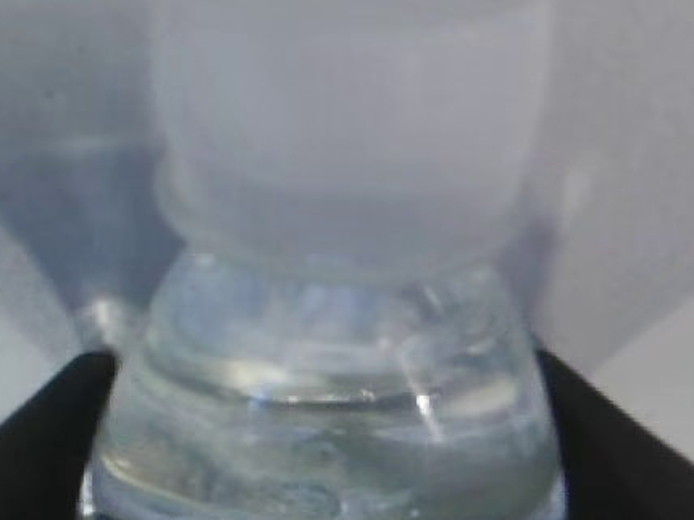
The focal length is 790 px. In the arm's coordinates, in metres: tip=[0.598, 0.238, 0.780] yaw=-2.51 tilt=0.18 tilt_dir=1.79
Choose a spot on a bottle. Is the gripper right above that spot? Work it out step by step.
Bottle: pixel (321, 207)
Going straight down, the gripper lands at: (316, 386)
Error right in the image ≈ 0.001 m
Error up in the image ≈ 0.037 m
Image right, in the arm's axes = (cos(yaw), sin(yaw)) = (cos(-2.51), sin(-2.51)) = (-0.807, -0.590)
Image up, in the arm's axes = (-sin(yaw), cos(yaw)) = (0.590, -0.807)
Move = error right × image right + error up × image up = 0.001 × (-0.807, -0.590) + 0.037 × (0.590, -0.807) = (0.021, -0.030) m
Target = tip + move = (0.598, 0.238) + (0.021, -0.030) = (0.619, 0.208) m
Length of the move = √(0.021² + (-0.030)²) = 0.037 m
Lined up (within 0.02 m)? 0.037 ≥ 0.02, so no
